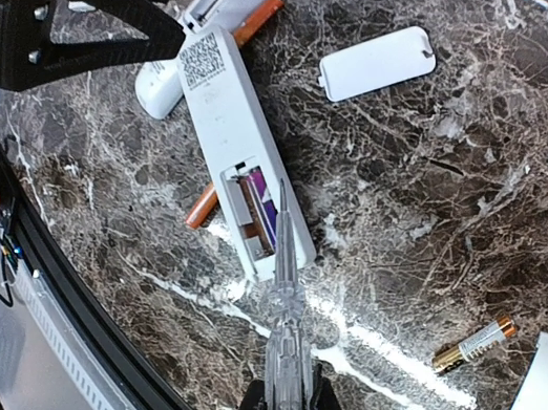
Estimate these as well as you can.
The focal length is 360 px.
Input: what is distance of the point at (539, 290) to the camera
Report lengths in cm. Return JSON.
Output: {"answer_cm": 13.0}
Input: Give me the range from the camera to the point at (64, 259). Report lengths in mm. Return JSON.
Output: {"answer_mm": 327}
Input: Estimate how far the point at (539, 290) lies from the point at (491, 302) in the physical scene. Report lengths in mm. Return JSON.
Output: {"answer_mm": 24}
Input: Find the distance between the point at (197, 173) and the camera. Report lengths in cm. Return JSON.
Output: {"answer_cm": 23.2}
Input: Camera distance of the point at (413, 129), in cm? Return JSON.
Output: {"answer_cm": 16.4}
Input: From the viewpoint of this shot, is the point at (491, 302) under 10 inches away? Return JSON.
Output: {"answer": true}
